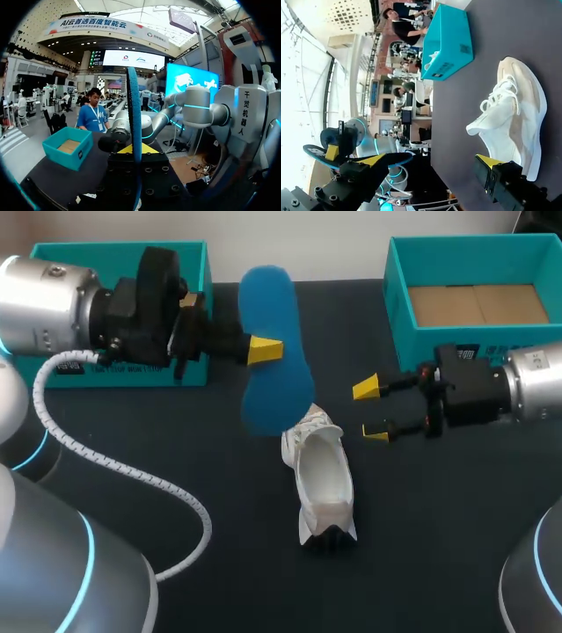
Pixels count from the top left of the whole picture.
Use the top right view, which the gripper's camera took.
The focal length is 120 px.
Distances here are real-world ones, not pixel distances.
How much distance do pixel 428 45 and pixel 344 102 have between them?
7.662 m

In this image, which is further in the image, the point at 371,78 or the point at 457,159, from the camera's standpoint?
the point at 371,78

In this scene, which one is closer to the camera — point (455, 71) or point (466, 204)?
point (466, 204)

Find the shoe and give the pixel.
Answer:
(514, 114)

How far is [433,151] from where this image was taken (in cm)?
89.8

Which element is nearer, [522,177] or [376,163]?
[522,177]

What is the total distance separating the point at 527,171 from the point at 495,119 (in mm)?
141

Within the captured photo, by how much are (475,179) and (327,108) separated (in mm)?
8782

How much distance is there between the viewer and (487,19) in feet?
1.013

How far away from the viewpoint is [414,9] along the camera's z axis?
17.195ft

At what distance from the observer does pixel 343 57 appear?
6286 millimetres

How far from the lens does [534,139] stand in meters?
0.142

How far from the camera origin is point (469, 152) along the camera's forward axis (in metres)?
0.428

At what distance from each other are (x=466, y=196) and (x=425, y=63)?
78.3 cm

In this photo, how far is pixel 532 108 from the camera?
5.75 inches

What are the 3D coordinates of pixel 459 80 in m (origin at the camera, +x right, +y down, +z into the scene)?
(0.179, -0.120, 0.545)

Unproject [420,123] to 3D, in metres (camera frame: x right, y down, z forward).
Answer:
(-0.020, 0.389, 2.590)

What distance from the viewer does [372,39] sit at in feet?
20.824
